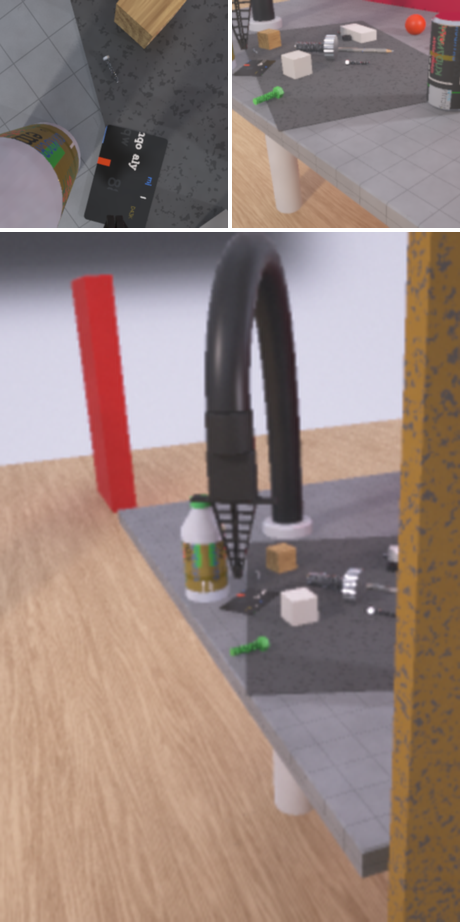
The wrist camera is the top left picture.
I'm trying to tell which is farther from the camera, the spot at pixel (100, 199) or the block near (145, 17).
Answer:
The spot at pixel (100, 199), it's more distant.
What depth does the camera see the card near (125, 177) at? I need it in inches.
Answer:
Approximately 8in.
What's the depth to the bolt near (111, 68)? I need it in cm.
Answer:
I'd say 19cm.
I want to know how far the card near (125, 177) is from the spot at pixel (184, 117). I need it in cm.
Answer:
Just about 7cm.
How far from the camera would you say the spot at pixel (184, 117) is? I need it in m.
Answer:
0.20m.
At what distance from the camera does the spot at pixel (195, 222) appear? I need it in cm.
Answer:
About 20cm from the camera.
